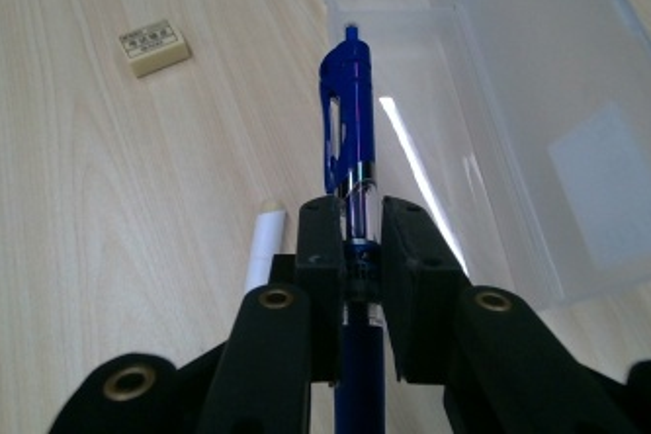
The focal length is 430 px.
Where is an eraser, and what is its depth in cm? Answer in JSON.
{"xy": [153, 45], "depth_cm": 22.8}
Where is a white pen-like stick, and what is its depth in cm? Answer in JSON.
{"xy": [268, 227], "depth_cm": 18.8}
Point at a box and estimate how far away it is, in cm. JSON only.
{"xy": [528, 94], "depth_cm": 19.5}
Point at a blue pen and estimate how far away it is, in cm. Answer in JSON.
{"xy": [347, 63], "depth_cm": 11.2}
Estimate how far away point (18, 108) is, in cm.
22.2
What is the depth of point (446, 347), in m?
0.070
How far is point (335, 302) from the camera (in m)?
0.071
